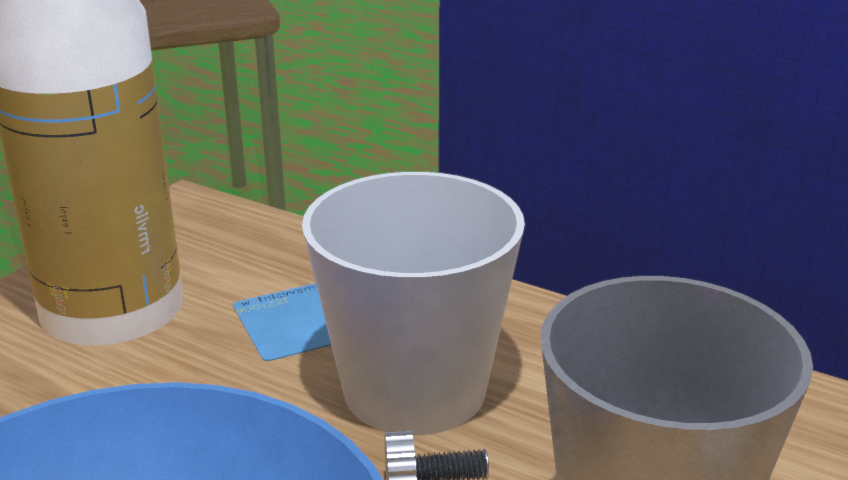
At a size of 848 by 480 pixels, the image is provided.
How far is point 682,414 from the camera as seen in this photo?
39.9cm

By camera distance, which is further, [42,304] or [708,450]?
[42,304]

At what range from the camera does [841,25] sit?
0.733 metres

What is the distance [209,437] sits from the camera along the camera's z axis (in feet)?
1.324

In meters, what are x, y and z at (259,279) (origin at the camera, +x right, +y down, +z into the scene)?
(-0.084, 0.020, 0.554)

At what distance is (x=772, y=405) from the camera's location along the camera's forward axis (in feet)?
1.186

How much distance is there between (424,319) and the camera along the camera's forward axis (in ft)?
1.333

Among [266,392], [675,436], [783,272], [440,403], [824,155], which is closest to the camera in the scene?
[675,436]

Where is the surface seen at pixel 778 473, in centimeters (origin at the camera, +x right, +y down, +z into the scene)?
(13.9, 9.2, 42.5)

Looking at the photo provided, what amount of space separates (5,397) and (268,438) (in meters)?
0.144

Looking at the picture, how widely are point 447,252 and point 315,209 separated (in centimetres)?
6.8

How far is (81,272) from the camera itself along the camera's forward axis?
0.484 meters

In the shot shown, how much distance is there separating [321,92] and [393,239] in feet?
7.086

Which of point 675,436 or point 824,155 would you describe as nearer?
point 675,436

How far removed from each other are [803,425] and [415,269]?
0.177 m

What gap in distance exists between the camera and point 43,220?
1.553 feet

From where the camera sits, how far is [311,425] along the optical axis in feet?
1.274
